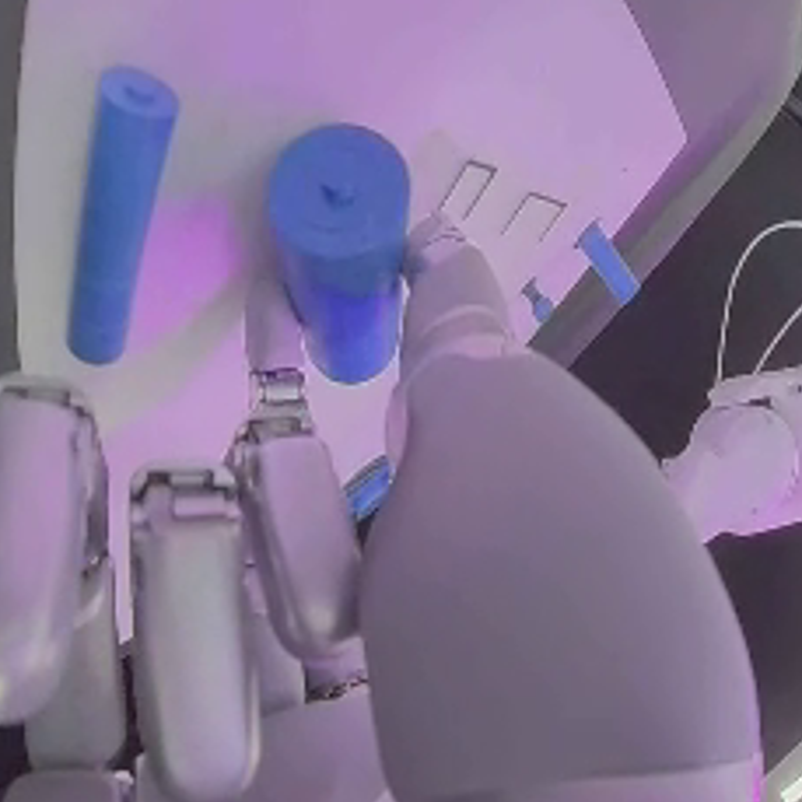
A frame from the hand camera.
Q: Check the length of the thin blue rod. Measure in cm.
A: 4.8 centimetres.
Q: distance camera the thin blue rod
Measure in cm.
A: 7.1 centimetres.
